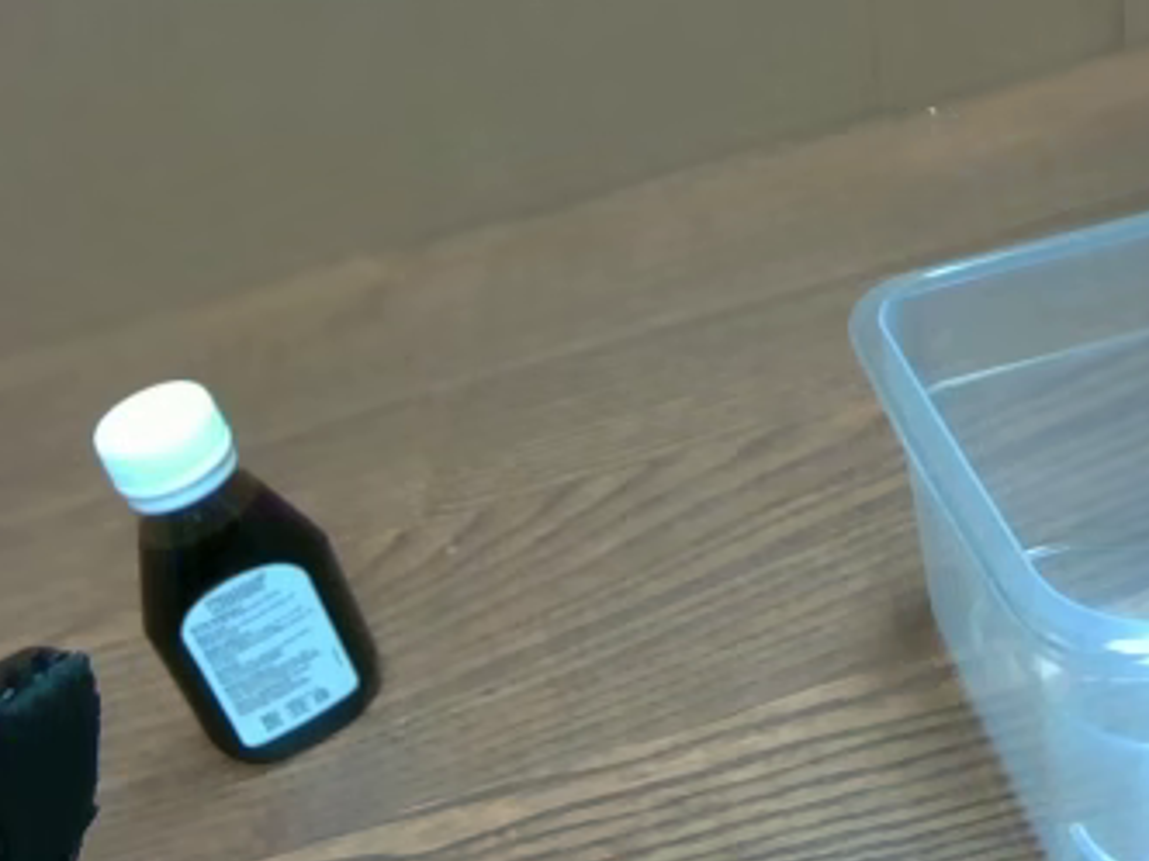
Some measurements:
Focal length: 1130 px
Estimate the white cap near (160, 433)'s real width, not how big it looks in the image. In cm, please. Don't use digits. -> three centimetres
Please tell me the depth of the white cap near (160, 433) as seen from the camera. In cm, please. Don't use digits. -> twenty-eight centimetres
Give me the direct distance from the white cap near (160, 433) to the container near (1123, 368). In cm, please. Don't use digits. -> twenty-five centimetres
